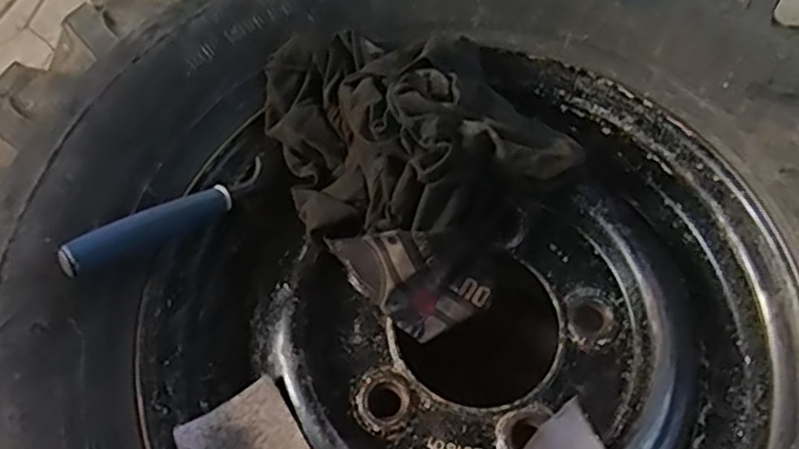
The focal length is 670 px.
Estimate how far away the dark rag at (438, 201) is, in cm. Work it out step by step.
Opposite edges: (265, 68), (491, 286)
Physical size across the view ≈ 22.2 cm
Size in the image = √((491 − 265)² + (286 − 68)²) = 314 px
Depth = focal length × physical size / size in the image = 670 × 22.2 / 314 = 47.4 cm
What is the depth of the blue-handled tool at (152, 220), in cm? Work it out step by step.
Opposite edges: (60, 266), (257, 177)
Physical size across the view ≈ 14.2 cm
Size in the image = √((257 − 60)² + (266 − 177)²) = 216 px
Depth = focal length × physical size / size in the image = 670 × 14.2 / 216 = 44.0 cm
